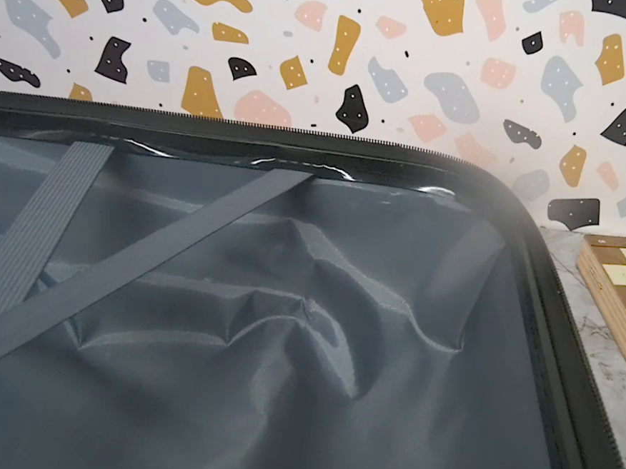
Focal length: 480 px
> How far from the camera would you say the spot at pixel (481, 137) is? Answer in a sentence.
That's 457 mm.
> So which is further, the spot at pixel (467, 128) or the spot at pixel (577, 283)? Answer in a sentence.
I think the spot at pixel (467, 128).
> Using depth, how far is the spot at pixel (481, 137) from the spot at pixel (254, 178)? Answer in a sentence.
My estimate is 258 mm.
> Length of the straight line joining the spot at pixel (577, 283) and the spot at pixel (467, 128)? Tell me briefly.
About 179 mm apart.
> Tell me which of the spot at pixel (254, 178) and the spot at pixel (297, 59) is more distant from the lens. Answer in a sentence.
The farther one is the spot at pixel (297, 59).
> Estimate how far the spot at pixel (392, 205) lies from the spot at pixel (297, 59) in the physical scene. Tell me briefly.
approx 243 mm
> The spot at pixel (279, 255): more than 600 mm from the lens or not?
no
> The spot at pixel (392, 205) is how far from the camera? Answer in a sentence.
It's roughly 288 mm from the lens.
